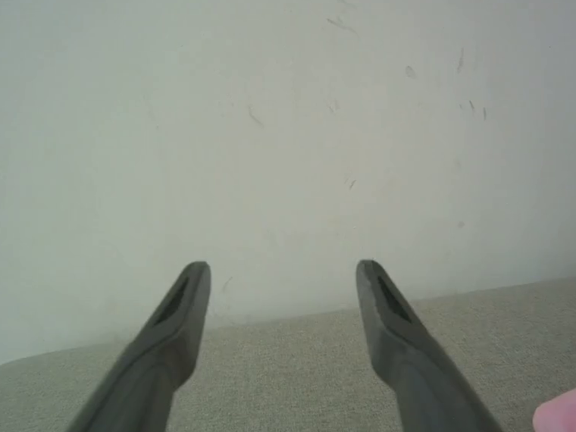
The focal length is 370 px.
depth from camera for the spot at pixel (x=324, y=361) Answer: 35.3 cm
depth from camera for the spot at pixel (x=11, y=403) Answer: 37.6 cm
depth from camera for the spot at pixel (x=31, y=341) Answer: 58.9 cm
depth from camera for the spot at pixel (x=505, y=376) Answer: 28.6 cm
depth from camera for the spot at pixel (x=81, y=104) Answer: 45.0 cm
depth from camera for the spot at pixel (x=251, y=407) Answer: 31.2 cm
